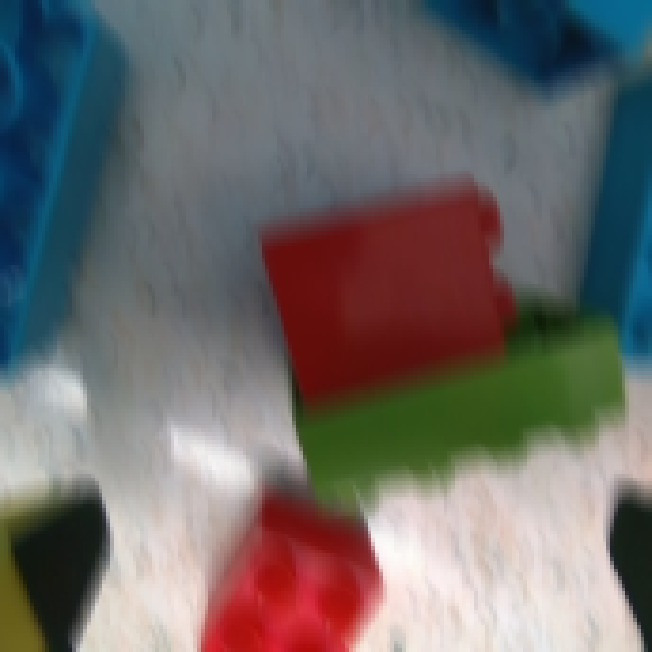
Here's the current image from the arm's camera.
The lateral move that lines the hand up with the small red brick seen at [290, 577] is 1.4 centimetres left.
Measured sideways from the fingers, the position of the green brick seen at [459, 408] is 1.9 centimetres right.
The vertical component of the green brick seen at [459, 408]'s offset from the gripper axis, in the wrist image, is 1.5 centimetres up.
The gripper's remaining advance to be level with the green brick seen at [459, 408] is 1.3 centimetres.
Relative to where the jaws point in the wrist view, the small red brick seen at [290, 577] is 2.6 centimetres down.
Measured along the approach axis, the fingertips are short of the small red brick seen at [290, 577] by 0.7 centimetres.
